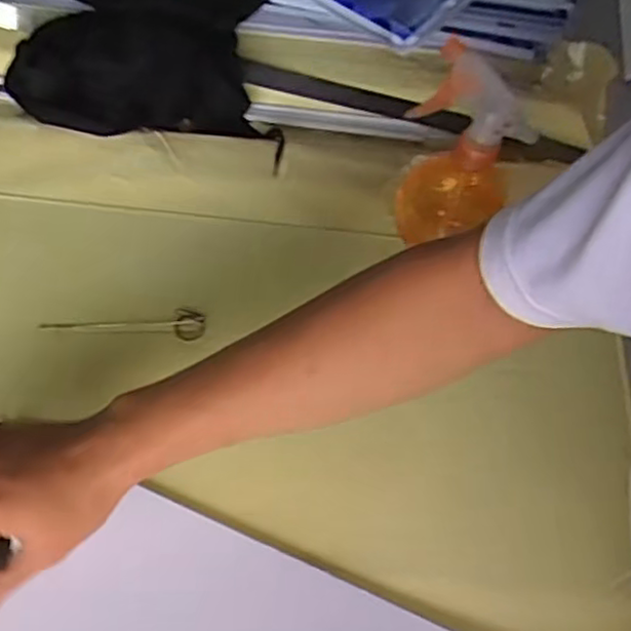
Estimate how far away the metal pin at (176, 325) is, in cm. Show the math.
Opposite edges: (40, 325), (206, 325)
Actual size: about 13.8 cm
Apparent size = 206 - 40 = 166 px
Focal length: about 690 px
Depth = focal length * actual size / apparent size = 690 * 13.8 / 166 = 57.4 cm
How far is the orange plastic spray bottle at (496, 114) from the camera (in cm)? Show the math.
Opposite edges: (492, 67), (405, 245)
Actual size: about 15.8 cm
Apparent size = sqrt((492 - 405)^2 + (245 - 67)^2) = 198 px
Depth = focal length * actual size / apparent size = 690 * 15.8 / 198 = 55.1 cm
